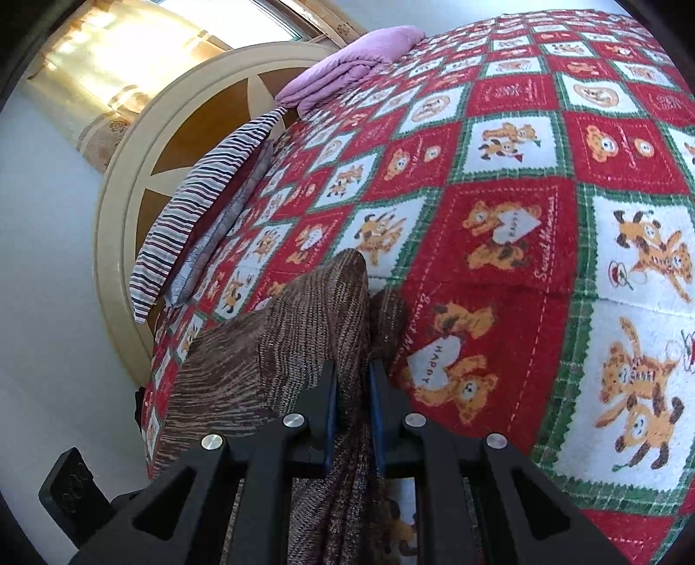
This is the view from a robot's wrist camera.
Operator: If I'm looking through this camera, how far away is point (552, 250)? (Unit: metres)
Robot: 0.102
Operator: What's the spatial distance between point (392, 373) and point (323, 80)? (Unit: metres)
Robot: 0.952
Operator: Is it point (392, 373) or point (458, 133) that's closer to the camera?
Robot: point (392, 373)
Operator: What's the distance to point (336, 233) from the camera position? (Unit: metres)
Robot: 0.238
